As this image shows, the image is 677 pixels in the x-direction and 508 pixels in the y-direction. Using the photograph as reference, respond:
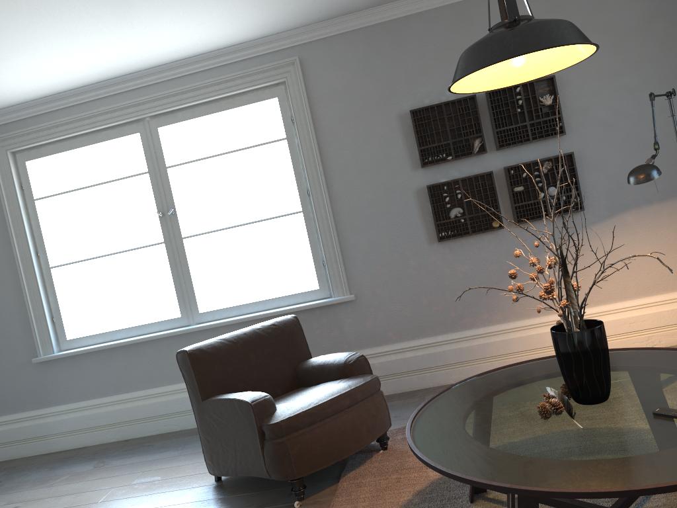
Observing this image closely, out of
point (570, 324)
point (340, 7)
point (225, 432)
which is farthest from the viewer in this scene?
point (340, 7)

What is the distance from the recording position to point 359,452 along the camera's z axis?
3.31 m

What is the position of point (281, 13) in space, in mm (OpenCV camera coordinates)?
(-373, -1562, 3871)

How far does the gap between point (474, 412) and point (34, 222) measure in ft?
13.0

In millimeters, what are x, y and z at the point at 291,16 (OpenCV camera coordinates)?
(-320, -1576, 3963)

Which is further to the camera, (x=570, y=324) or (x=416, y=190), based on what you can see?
(x=416, y=190)

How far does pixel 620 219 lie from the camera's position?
160 inches

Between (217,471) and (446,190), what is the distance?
7.74ft

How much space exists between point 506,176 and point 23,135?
3707 mm

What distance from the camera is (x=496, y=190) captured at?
4.16 m

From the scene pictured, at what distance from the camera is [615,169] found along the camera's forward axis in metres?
4.04

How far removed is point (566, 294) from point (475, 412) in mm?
576

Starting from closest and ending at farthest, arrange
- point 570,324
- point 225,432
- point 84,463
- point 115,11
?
point 570,324 < point 225,432 < point 115,11 < point 84,463

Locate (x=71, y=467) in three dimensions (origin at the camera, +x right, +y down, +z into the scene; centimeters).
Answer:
(-192, 156, 421)

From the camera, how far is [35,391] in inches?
188

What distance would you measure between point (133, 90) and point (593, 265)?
3.63 meters

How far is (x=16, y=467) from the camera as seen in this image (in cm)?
452

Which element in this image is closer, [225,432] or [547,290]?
[547,290]

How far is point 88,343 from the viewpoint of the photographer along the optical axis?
472cm

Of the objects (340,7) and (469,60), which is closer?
(469,60)

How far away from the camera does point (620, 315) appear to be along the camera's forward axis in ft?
13.4

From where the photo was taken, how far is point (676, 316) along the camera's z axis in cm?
401

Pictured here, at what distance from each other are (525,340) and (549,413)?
7.46 feet
